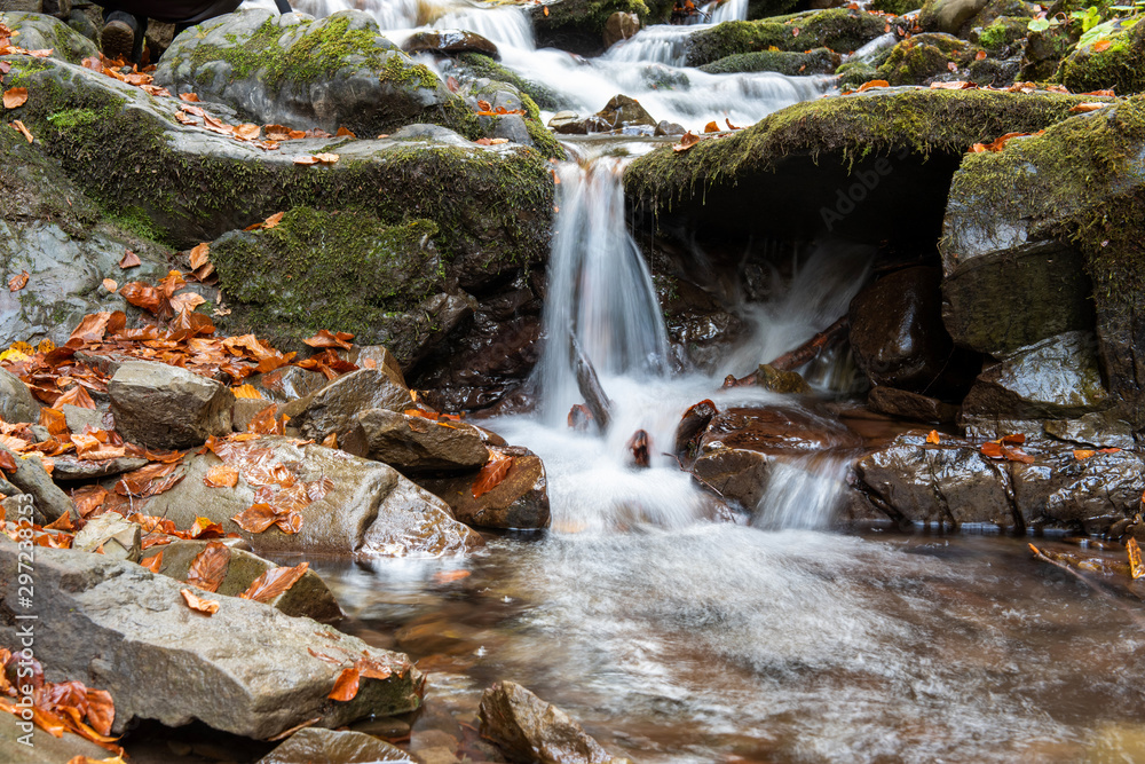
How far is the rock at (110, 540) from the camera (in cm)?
271.7
